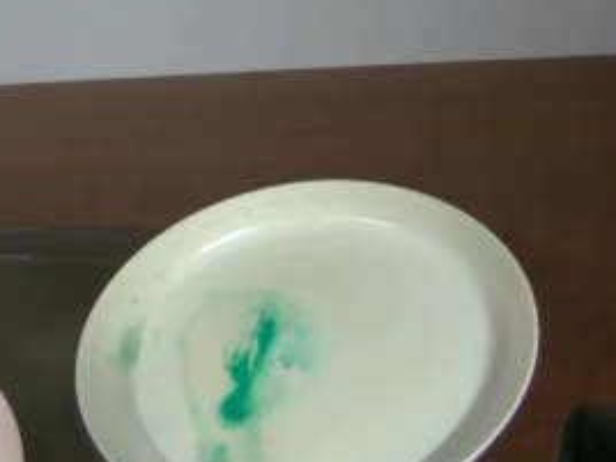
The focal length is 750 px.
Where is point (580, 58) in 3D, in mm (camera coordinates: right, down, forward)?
(217, -141, 629)

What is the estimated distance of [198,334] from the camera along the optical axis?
1.115 ft

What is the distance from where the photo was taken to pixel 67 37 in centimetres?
60.6

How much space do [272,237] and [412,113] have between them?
0.218 metres

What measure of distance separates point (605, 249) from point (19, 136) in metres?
0.399

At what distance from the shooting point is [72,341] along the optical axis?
0.354m

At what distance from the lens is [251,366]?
323mm

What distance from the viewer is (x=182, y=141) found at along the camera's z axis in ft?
1.734

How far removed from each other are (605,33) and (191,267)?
430mm

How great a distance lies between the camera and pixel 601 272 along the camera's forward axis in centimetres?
39.9

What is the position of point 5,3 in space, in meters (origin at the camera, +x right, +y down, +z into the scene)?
(-0.254, -0.191, 0.586)

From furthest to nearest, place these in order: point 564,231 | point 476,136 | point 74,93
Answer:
point 74,93, point 476,136, point 564,231

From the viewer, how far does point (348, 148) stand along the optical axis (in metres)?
0.513

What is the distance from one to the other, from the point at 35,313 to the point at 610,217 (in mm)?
315

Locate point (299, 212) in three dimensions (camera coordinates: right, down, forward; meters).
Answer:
(-0.005, -0.010, 0.382)

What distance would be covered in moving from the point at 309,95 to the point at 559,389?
12.67 inches

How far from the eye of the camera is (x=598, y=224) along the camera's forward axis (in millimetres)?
434

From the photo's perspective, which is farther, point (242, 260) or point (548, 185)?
point (548, 185)

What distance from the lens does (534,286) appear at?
0.391 meters

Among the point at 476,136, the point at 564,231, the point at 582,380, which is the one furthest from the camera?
the point at 476,136

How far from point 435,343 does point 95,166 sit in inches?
11.01

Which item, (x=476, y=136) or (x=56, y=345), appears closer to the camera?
(x=56, y=345)

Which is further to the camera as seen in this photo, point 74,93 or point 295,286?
point 74,93
